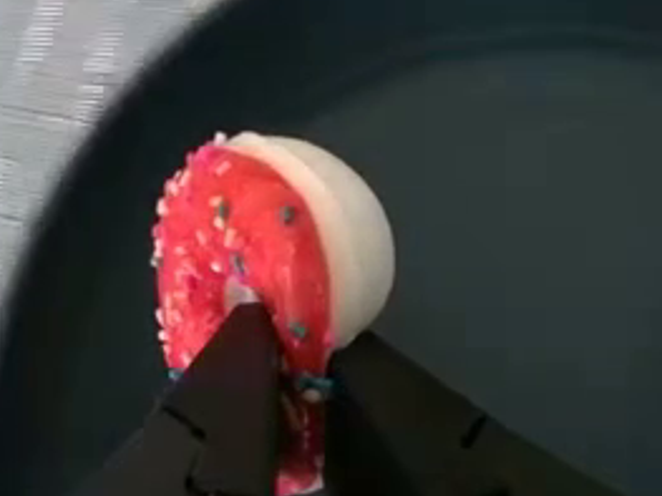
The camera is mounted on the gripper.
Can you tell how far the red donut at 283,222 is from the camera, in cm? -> 10.3 centimetres.
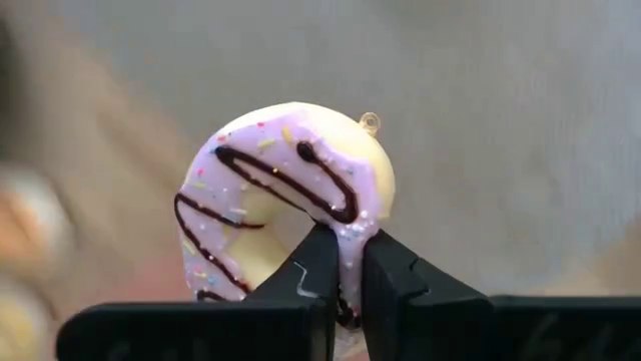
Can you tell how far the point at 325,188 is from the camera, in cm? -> 10.1 centimetres.
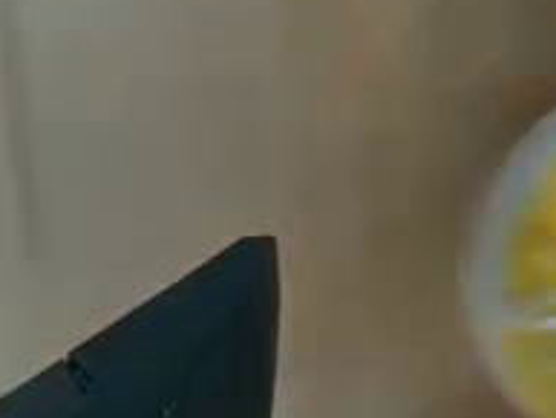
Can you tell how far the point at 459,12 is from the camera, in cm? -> 11.1 centimetres.
